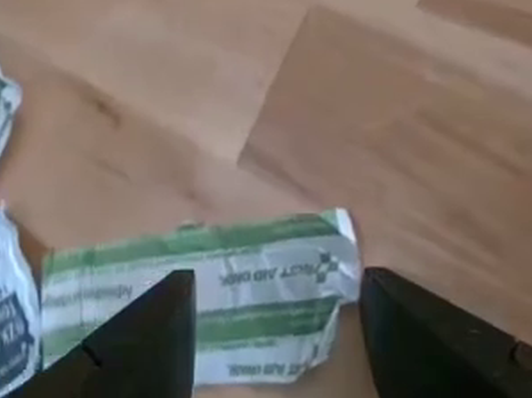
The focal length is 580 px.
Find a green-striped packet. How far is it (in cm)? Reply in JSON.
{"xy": [276, 269], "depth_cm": 10.9}
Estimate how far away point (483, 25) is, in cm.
9.4
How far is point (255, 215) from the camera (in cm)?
11.1
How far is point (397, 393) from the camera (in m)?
0.089
